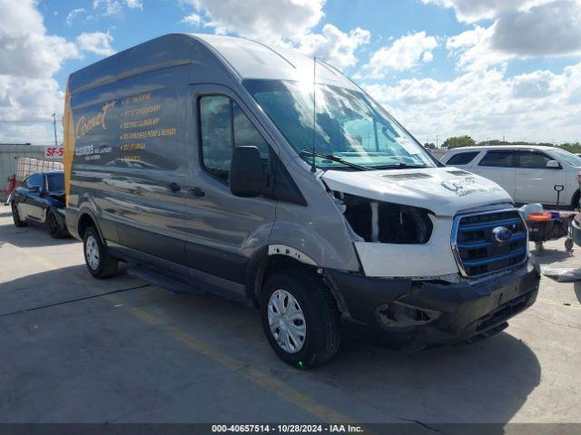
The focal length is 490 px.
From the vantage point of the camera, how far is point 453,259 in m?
3.32

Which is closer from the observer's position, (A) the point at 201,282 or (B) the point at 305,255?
(B) the point at 305,255

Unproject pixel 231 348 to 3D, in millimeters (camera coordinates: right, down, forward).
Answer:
(-531, 1190, 4414)

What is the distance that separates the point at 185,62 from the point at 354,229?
101 inches

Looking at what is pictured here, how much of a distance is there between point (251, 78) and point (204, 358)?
2.46m

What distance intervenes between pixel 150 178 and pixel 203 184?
1.05 meters

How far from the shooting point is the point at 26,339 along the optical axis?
4730 mm

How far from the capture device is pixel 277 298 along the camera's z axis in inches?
156

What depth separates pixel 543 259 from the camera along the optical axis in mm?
7789

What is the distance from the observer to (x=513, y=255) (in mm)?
3768

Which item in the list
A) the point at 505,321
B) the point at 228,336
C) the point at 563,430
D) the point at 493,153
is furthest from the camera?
the point at 493,153

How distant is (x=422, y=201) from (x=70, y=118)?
609 cm

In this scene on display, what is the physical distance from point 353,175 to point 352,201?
25 centimetres

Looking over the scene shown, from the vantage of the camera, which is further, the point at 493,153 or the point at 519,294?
the point at 493,153

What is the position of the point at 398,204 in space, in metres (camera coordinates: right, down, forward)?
(0.74, -0.09, 3.33)

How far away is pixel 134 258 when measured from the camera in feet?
19.7

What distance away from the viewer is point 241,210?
13.8ft

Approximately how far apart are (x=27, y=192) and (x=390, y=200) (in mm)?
11260

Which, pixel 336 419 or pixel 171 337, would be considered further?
pixel 171 337

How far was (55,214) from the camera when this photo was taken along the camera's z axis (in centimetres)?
1068

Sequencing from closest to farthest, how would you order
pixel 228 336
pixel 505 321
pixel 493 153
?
pixel 505 321
pixel 228 336
pixel 493 153

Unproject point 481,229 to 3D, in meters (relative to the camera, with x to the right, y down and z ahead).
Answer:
(1.39, 0.09, 3.53)

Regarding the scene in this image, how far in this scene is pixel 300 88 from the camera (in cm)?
439
